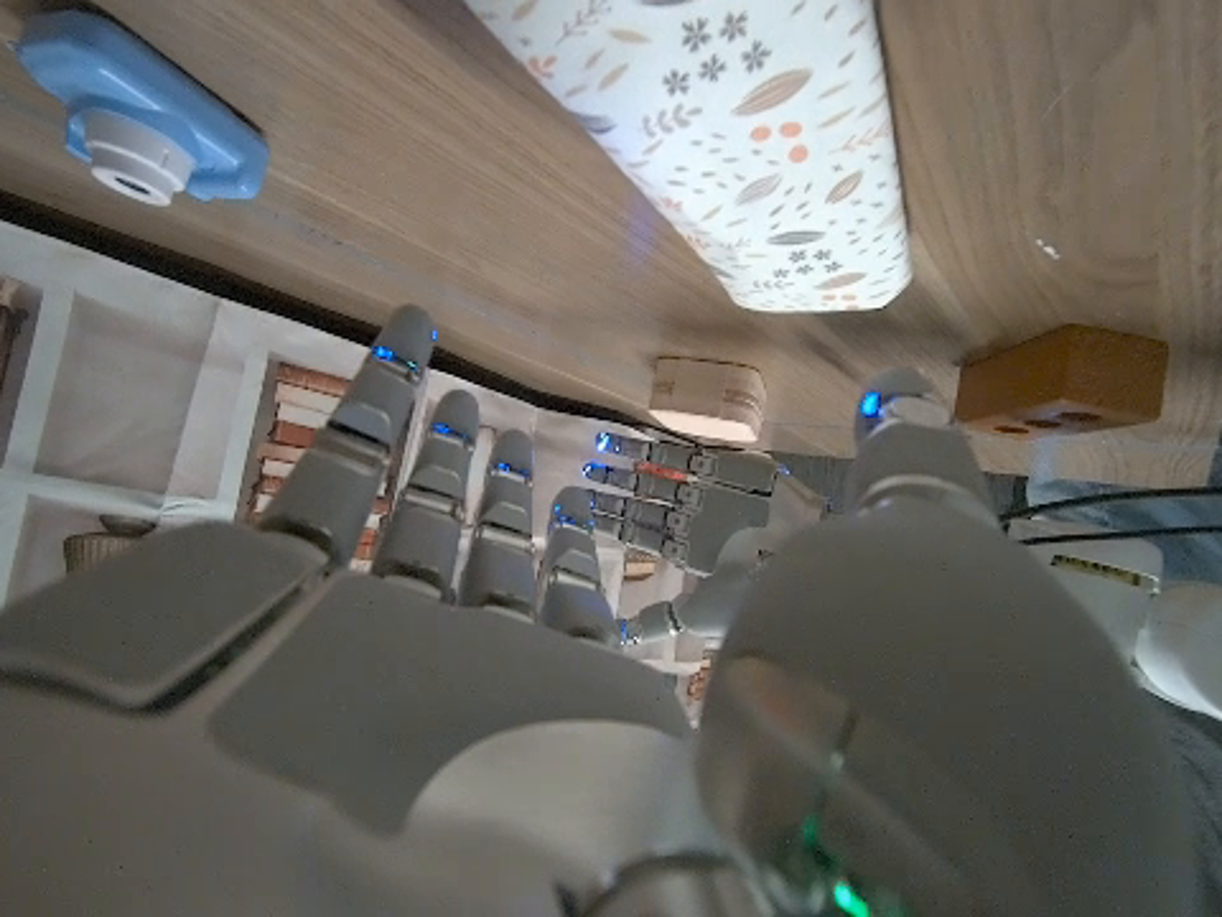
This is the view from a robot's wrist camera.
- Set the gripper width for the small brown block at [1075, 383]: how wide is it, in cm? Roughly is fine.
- 6 cm
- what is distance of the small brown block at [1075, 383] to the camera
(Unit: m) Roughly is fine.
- 0.29 m
